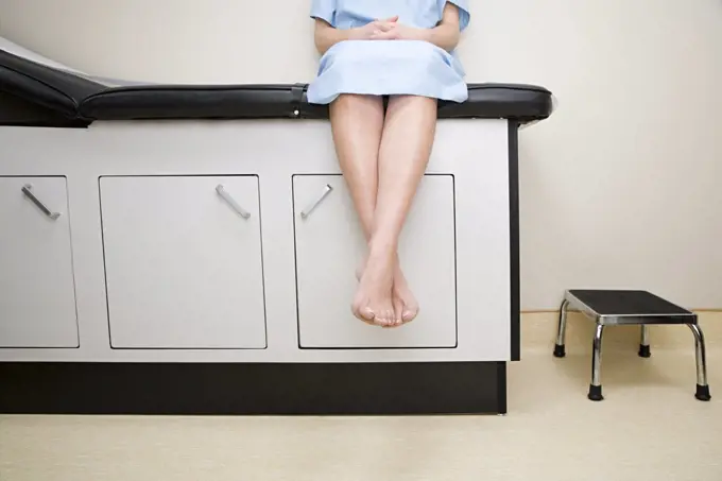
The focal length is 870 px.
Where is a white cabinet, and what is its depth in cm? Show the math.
Position in the image: (183, 262)
Opposite edges: (155, 177), (210, 347)
Size in the image = √((210 − 155)² + (347 − 177)²) = 179 px
Real size ≈ 43.0 cm
Distance = focal length × real size ÷ size in the image = 870 × 43.0 ÷ 179 = 209.0 cm
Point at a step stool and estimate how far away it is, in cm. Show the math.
Position in the image: (629, 315)
Opposite edges: (561, 308), (704, 347)
Size in the image = √((704 − 561)² + (347 − 308)²) = 148 px
Real size ≈ 38.6 cm
Distance = focal length × real size ÷ size in the image = 870 × 38.6 ÷ 148 = 226.9 cm
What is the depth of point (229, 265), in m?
2.094
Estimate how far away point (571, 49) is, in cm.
258.7
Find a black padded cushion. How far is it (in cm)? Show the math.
Position in the image: (296, 103)
Opposite edges: (83, 103), (551, 103)
Size in the image = 551 − 83 = 468 px
Real size ≈ 107.7 cm
Distance = focal length × real size ÷ size in the image = 870 × 107.7 ÷ 468 = 200.2 cm
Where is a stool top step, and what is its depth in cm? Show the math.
Position in the image: (625, 304)
Opposite edges: (566, 296), (694, 314)
Size in the image = √((694 − 566)² + (314 − 296)²) = 129 px
Real size ≈ 34.8 cm
Distance = focal length × real size ÷ size in the image = 870 × 34.8 ÷ 129 = 234.7 cm
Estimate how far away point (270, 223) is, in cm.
207.5
